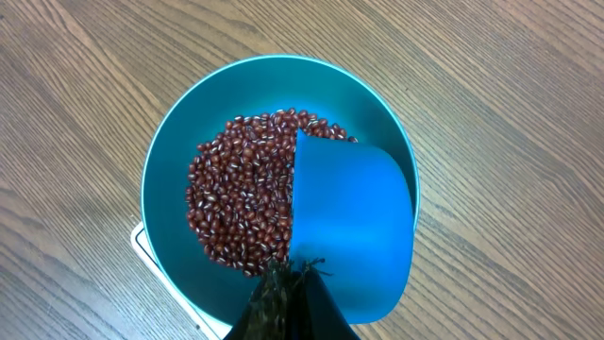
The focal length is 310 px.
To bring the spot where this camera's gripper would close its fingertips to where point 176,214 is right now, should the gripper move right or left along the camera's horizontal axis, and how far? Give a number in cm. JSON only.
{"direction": "left", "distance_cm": 8.3}

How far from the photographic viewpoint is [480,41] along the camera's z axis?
28.3 cm

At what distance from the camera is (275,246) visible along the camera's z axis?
224 mm

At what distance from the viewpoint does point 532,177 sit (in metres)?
0.270

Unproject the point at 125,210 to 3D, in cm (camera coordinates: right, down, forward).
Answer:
(-16.6, 4.0, 29.0)

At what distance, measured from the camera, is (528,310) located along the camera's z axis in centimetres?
26.1

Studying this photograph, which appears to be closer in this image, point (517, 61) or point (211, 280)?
point (211, 280)

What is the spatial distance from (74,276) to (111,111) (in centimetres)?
16.2

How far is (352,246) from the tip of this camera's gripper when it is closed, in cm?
2.5

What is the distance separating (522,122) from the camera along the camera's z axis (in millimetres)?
274

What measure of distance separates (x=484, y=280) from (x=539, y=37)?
228mm

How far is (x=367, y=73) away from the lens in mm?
287

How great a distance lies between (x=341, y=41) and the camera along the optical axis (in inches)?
11.47

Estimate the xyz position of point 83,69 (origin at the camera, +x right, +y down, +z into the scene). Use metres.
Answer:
(-0.217, -0.100, 0.305)

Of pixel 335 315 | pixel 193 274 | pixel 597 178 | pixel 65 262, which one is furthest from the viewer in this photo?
pixel 65 262

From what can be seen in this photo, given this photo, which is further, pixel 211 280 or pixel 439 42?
pixel 439 42

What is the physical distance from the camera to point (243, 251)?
22.4 cm

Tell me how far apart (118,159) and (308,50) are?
211 mm

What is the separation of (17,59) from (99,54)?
87 millimetres

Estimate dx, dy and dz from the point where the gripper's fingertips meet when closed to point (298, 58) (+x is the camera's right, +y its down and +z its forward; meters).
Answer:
(0.000, -0.101, 0.089)

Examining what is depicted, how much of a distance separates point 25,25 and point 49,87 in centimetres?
7.2

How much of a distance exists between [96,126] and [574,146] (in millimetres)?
446

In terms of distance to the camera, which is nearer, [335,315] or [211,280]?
[335,315]

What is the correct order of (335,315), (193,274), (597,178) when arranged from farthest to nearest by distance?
(597,178)
(193,274)
(335,315)

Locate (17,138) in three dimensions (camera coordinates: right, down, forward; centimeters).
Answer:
(-28.3, -3.0, 30.4)

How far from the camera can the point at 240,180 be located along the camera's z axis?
0.230 m

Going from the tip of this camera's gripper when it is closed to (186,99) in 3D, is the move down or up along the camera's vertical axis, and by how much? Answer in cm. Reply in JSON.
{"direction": "up", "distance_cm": 7.8}
